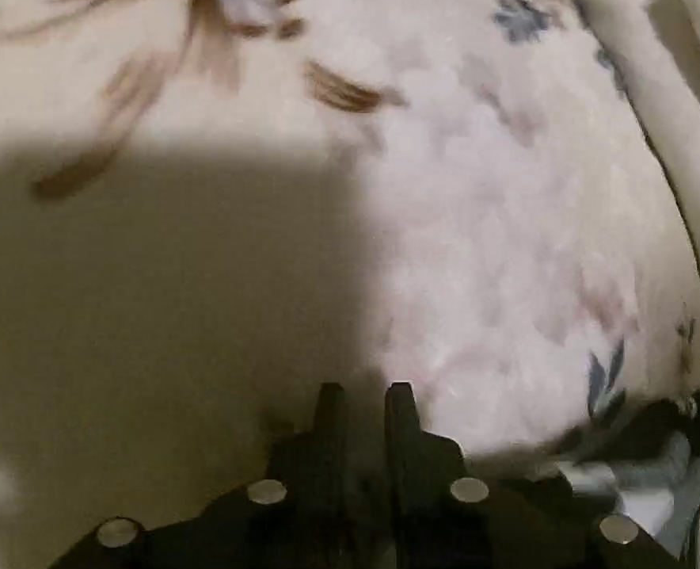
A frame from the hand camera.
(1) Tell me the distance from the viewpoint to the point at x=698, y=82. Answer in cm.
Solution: 20.3 cm, roughly.
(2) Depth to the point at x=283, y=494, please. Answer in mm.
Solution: Roughly 80 mm from the viewpoint.
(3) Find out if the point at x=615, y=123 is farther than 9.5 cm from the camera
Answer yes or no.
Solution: yes
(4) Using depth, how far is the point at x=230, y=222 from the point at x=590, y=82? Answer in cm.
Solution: Straight line: 20.0 cm.
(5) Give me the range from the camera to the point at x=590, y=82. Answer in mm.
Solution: Maybe 212 mm.
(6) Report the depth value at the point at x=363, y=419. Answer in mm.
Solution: 136 mm or so.
